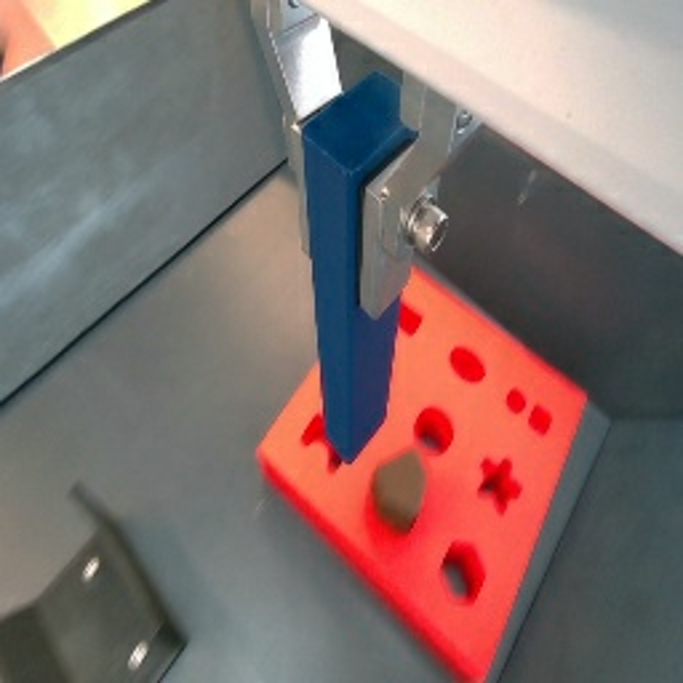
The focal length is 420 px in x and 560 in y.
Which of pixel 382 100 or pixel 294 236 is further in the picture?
pixel 294 236

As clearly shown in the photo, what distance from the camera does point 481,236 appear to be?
1.572 feet

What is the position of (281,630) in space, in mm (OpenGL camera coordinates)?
(-46, -192, -365)

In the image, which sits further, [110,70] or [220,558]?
[110,70]

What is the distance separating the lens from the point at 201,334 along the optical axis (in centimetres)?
49.3

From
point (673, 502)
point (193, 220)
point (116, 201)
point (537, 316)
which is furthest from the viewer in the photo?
point (193, 220)

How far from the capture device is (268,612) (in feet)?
1.217

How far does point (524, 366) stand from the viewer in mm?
423

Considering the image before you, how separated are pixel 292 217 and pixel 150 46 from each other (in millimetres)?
234

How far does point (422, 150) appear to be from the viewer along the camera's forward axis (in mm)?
105

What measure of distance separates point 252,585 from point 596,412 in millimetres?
389

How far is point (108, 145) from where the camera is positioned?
497mm

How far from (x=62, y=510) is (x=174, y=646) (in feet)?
0.530

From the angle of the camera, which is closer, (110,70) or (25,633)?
(25,633)

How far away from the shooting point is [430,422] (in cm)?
41.6

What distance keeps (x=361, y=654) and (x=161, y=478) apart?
9.09 inches

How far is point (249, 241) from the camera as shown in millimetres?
555

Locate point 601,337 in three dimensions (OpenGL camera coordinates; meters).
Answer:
(0.278, 0.003, -0.429)

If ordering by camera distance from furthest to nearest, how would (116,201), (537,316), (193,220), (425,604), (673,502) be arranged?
1. (193,220)
2. (116,201)
3. (537,316)
4. (673,502)
5. (425,604)

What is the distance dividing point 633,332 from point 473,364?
0.154 m

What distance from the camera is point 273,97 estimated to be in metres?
0.606

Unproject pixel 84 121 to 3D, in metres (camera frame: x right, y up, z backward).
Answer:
(-0.293, 0.194, -0.483)

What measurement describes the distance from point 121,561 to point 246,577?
4.25 inches
